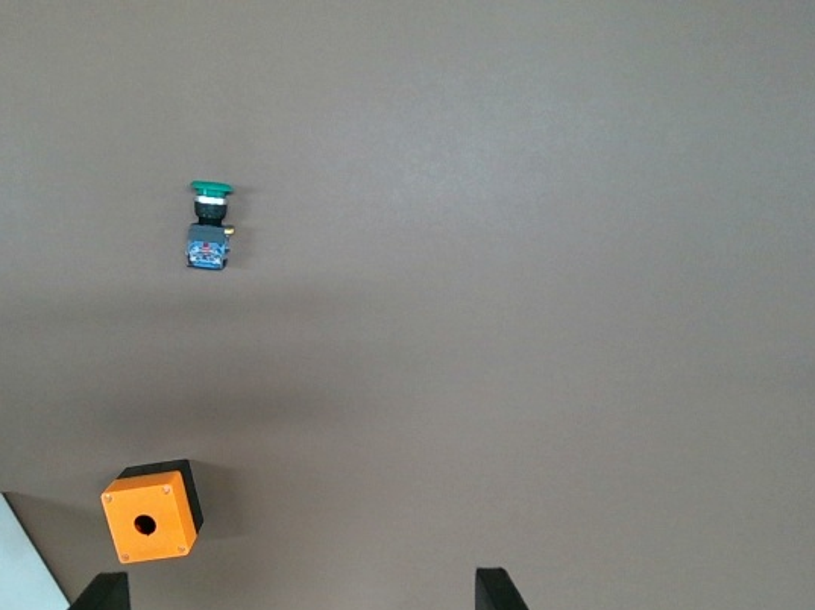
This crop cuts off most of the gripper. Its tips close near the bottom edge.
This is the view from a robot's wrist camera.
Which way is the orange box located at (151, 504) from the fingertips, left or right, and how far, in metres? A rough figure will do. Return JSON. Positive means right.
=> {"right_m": -0.17}
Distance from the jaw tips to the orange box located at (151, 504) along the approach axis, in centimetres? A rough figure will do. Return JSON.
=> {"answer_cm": 40}
